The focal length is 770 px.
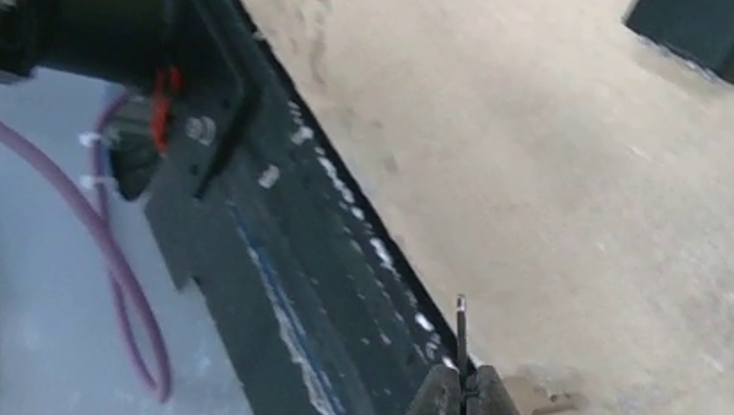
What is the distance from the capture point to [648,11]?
7.65 inches

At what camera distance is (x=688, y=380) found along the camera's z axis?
19.4 cm

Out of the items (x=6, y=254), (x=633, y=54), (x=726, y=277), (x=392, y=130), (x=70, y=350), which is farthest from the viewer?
(x=6, y=254)

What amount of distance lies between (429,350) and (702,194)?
0.11 metres

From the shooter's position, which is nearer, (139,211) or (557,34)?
(557,34)

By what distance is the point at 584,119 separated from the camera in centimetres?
23.1

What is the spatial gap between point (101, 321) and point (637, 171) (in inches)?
14.82

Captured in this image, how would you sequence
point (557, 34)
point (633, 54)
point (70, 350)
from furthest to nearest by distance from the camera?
point (70, 350)
point (557, 34)
point (633, 54)

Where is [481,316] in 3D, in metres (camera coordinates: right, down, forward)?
(0.039, 0.037, 0.256)

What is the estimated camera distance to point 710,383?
189 millimetres

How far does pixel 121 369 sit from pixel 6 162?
277 millimetres

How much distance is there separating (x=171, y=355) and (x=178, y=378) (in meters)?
0.01

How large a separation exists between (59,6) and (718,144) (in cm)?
30.7

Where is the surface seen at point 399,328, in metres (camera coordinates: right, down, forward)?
(0.012, 0.045, 0.284)

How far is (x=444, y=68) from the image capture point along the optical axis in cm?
28.2

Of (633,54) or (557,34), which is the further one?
(557,34)

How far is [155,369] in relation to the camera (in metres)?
0.43

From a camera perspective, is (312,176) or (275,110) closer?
(312,176)

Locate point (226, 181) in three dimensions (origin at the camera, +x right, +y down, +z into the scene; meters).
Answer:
(-0.066, -0.011, 0.388)

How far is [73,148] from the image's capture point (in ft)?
1.79

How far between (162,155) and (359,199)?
0.527 ft

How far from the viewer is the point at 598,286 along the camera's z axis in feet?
0.72

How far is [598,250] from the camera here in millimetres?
222
